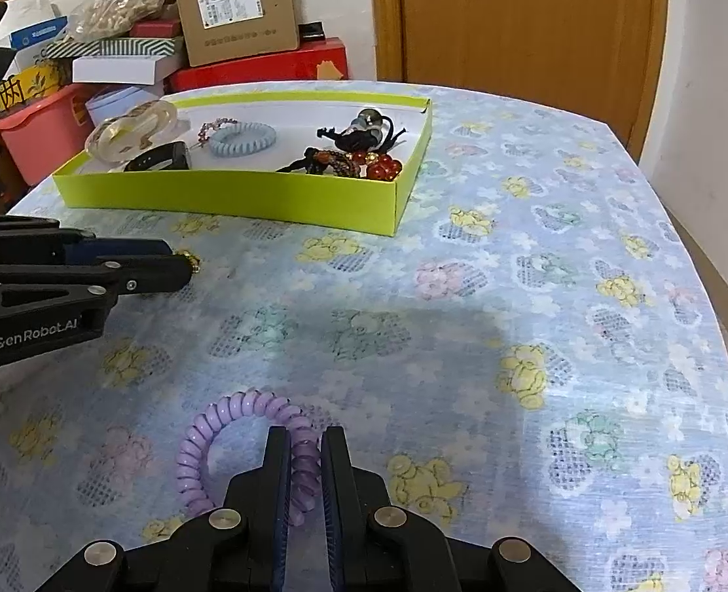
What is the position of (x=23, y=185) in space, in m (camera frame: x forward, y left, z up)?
(0.707, 0.818, 0.310)

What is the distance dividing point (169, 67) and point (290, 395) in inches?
33.68

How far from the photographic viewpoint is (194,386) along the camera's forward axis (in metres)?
0.147

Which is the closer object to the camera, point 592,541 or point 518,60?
point 592,541

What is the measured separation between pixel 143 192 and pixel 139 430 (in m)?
0.173

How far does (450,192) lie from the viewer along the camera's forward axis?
249mm

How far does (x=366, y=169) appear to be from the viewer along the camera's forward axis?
24.7 cm

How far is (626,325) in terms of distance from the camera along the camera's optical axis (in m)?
0.170

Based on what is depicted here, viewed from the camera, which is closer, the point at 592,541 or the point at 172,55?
the point at 592,541

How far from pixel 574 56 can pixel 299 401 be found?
1210mm

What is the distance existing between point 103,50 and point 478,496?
96.0 cm

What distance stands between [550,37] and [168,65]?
3.132 feet

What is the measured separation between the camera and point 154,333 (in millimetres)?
167

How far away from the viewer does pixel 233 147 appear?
0.933 feet

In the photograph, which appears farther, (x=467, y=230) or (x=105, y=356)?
(x=467, y=230)

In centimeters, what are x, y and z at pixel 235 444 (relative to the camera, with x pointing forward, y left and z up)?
(13.0, 4.5, -5.2)

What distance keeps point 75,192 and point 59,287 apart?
199 mm

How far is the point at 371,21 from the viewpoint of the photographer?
2.785 feet

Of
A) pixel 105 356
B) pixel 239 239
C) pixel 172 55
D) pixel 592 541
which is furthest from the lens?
pixel 172 55

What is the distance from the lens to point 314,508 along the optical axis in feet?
0.373

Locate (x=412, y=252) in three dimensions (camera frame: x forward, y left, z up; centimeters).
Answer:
(20.5, -2.5, 2.2)

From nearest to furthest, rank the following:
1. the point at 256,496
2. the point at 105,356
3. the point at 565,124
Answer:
the point at 256,496 < the point at 105,356 < the point at 565,124

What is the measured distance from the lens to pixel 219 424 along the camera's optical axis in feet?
0.424
